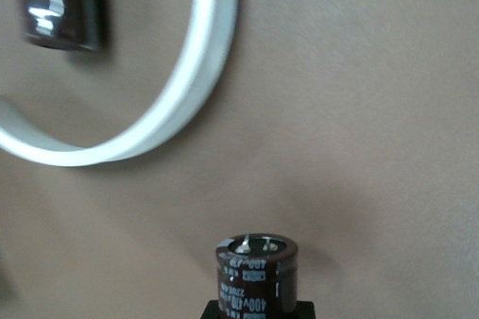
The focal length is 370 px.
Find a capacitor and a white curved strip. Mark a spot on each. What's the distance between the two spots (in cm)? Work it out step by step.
Capacitor: pixel (257, 262), depth ~ 11.9 cm
White curved strip: pixel (1, 122), depth ~ 18.7 cm
Gap across the image ~ 14.9 cm
Depth gap = 18.7 - 11.9 = 6.8 cm
Distance = sqrt(gap across the image**2 + depth gap**2) = sqrt(14.9**2 + 6.8**2) = 16.4 cm
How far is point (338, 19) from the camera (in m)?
0.152
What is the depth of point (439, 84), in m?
0.148
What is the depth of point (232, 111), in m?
0.171
